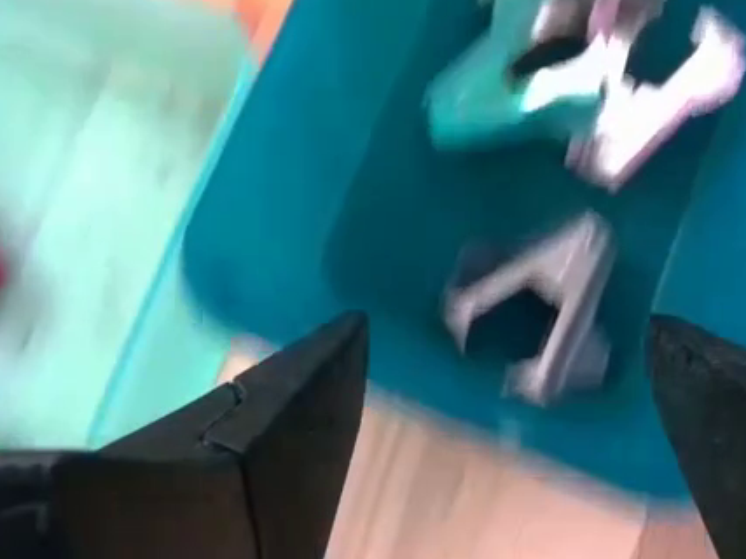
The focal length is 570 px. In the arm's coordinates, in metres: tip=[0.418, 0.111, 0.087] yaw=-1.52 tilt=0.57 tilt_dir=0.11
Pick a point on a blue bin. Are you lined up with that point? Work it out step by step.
Blue bin: pixel (339, 213)
Going straight down, the gripper lands at: (500, 361)
Error right in the picture ≈ -0.053 m
Error up in the picture ≈ 0.049 m
Picture right, in the arm's axes = (cos(yaw), sin(yaw)) = (cos(-1.52), sin(-1.52)) = (0.051, -0.999)
Picture up, in the arm's axes = (-sin(yaw), cos(yaw)) = (0.999, 0.051)
Move = error right × picture right + error up × picture up = -0.053 × (0.051, -0.999) + 0.049 × (0.999, 0.051) = (0.046, 0.055) m
Goal = tip + move = (0.418, 0.111) + (0.046, 0.055) = (0.464, 0.166) m
Length of the move = √(0.046² + 0.055²) = 0.072 m
Lined up (within 0.02 m)? 0.072 ≥ 0.02, so no
